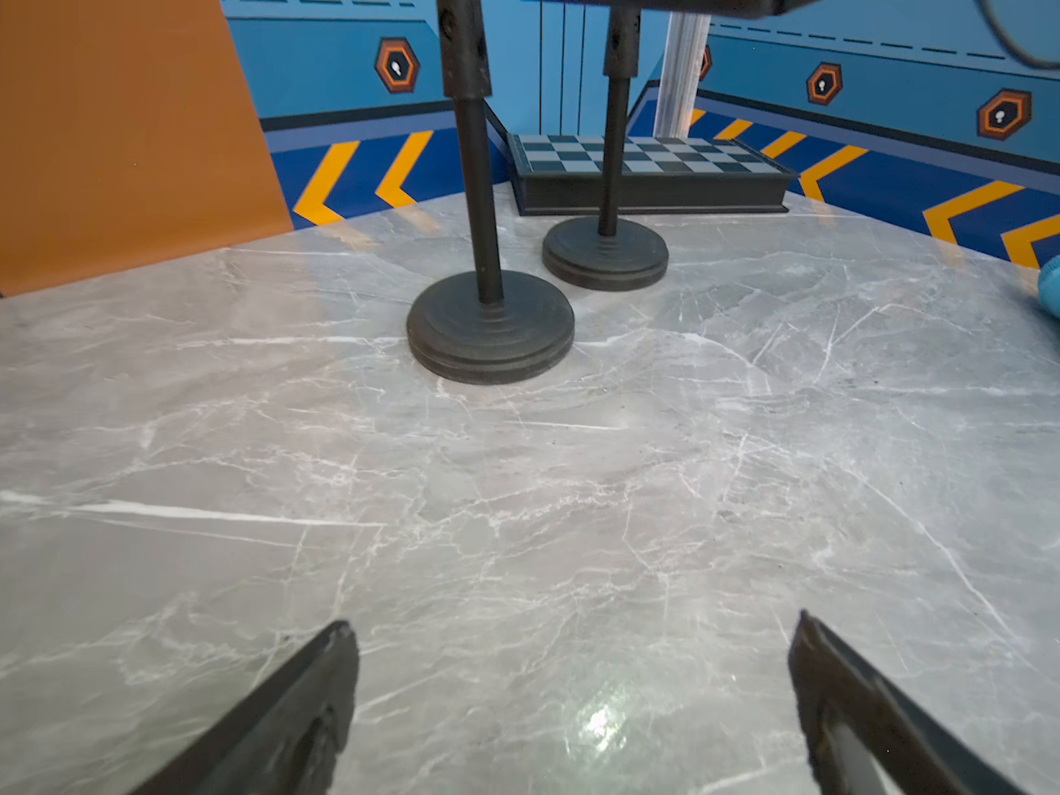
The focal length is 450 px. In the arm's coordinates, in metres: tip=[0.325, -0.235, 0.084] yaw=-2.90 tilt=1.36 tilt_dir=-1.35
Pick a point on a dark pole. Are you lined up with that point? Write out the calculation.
Dark pole: pixel (464, 56)
Spot straight below the gripper: (559, 754)
Offset right in the picture ~ -0.059 m
Offset up in the picture ~ 0.217 m
Picture right, in the arm's axes = (cos(yaw), sin(yaw)) = (cos(-2.90), sin(-2.90)) = (-0.971, -0.239)
Picture up, in the arm's axes = (-sin(yaw), cos(yaw)) = (0.239, -0.971)
Move = offset right * picture right + offset up * picture up = -0.059 * (-0.971, -0.239) + 0.217 * (0.239, -0.971) = (0.109, -0.197) m
Target = tip + move = (0.325, -0.235) + (0.109, -0.197) = (0.434, -0.432) m
Length of the move = sqrt(0.109**2 + (-0.197)**2) = 0.225 m
Lined up (within 0.02 m)? 0.225 >= 0.02, so no
